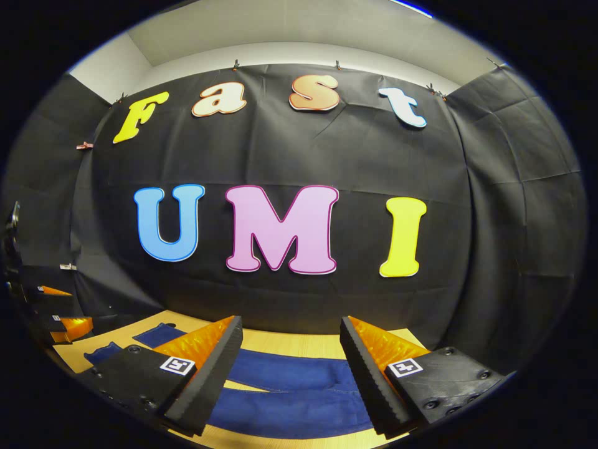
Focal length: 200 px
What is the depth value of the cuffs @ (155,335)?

48.9 cm

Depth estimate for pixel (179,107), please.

57.9 cm

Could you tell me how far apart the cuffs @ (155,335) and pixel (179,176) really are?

68.8 cm

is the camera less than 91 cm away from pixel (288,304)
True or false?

true

